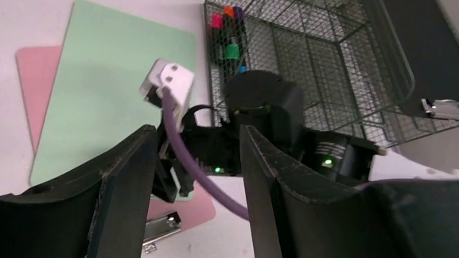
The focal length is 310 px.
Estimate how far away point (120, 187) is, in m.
0.09
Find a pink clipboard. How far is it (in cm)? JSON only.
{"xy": [36, 62], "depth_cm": 43.3}
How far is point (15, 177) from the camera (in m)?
0.36
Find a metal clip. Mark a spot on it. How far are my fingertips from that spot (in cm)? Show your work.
Where the fingertips would meet: pixel (197, 130), depth ≈ 14.9 cm
Metal clip: pixel (165, 226), depth ≈ 41.7 cm
Forward = object depth - fingertip depth = 41.7 - 14.9 = 26.8 cm
Right of the fingertips ≈ -5.3 cm
Down from the fingertips ≈ 15.9 cm
Distance = sqrt(forward^2 + right^2 + down^2) = sqrt(26.8^2 + (-5.3)^2 + 15.9^2) = 31.6 cm
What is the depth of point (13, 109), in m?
0.40
